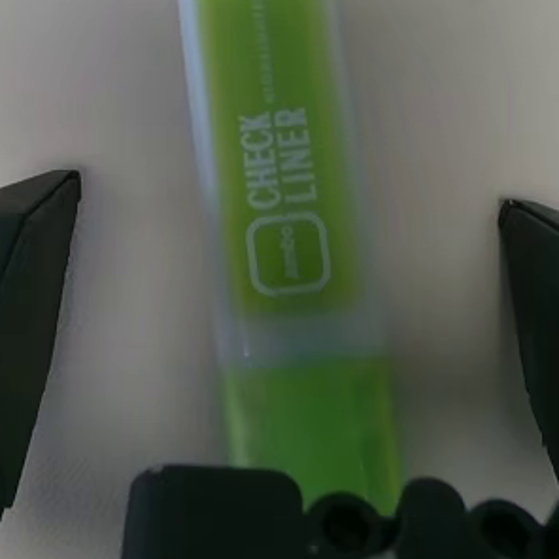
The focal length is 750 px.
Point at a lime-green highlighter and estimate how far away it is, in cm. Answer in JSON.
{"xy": [295, 301], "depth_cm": 10.7}
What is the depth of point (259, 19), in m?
0.111
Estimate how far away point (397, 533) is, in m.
0.060
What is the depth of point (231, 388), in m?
0.111
